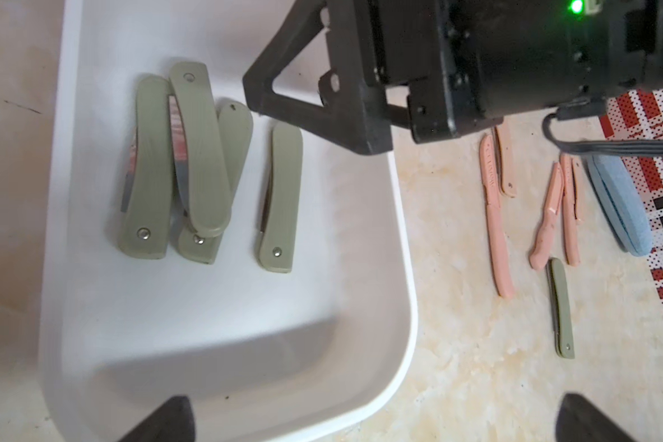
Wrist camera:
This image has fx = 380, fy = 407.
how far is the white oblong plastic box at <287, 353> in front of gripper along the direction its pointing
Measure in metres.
0.104 m
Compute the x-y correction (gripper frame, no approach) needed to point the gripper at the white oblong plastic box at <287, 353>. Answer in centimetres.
left 5.1 cm / down 9.3 cm
